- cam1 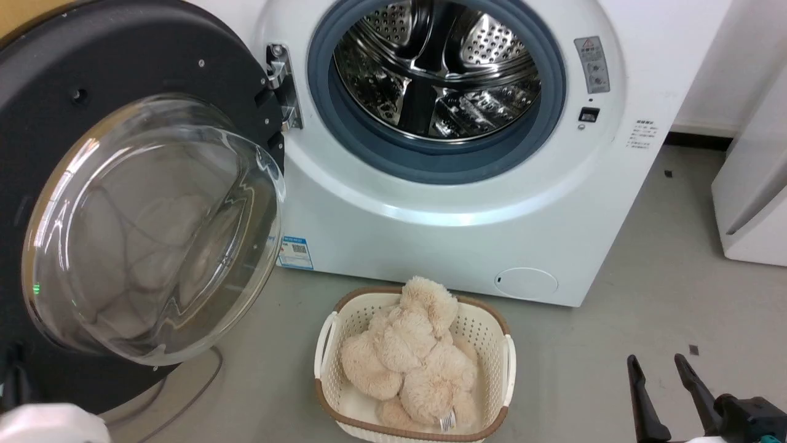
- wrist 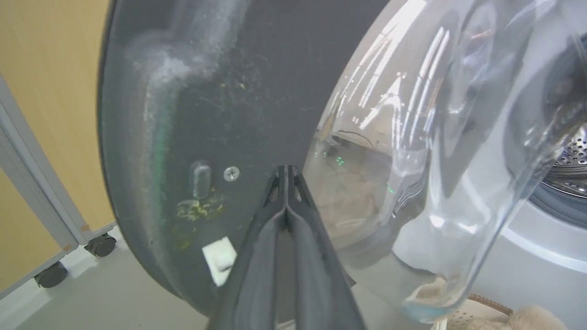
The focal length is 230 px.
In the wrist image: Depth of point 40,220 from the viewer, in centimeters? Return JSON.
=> {"answer_cm": 60.9}
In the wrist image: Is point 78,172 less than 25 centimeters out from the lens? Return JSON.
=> {"answer": false}
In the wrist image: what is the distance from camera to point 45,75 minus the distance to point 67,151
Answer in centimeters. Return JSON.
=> {"answer_cm": -10.1}
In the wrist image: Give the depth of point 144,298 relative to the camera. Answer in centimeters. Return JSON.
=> {"answer_cm": 65.3}
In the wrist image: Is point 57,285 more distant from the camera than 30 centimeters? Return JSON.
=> {"answer": true}
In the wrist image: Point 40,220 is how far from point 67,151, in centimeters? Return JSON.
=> {"answer_cm": 23.3}
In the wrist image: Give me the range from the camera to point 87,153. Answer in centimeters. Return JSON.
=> {"answer_cm": 62.2}
